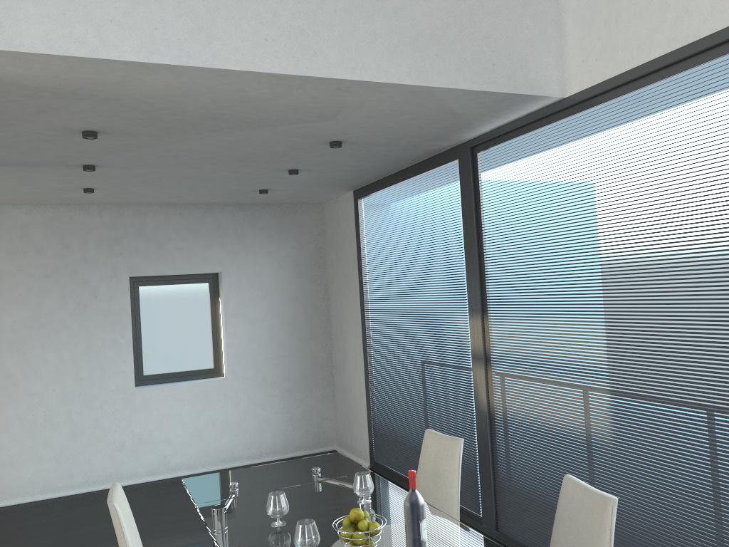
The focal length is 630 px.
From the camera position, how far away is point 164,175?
4.87 m

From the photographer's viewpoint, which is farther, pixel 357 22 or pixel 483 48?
pixel 483 48

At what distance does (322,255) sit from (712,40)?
4.81 metres

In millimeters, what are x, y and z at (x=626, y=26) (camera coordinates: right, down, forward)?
(1263, -1188, 3040)

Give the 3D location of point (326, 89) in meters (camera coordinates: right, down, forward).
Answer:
(-0.18, -0.89, 3.05)

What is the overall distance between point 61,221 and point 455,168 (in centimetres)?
379

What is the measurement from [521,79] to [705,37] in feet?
2.96

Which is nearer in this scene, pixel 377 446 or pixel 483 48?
pixel 483 48

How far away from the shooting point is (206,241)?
6481 millimetres

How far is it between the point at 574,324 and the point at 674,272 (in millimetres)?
693

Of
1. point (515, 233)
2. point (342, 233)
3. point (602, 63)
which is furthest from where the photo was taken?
point (342, 233)

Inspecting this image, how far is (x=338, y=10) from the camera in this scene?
2922mm

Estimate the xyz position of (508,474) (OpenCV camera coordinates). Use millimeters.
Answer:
(928, 1294, 4062)

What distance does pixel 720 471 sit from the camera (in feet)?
8.85

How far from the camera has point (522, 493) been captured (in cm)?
395

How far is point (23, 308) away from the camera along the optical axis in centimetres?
578

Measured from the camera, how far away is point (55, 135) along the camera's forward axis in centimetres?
356

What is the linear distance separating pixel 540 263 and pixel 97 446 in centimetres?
455

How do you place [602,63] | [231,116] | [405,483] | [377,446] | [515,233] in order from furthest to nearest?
[377,446]
[405,483]
[515,233]
[231,116]
[602,63]

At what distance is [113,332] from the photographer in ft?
20.0

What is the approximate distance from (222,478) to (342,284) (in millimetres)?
3307

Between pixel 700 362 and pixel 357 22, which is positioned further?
pixel 357 22

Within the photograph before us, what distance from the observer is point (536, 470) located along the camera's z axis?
3.81 m
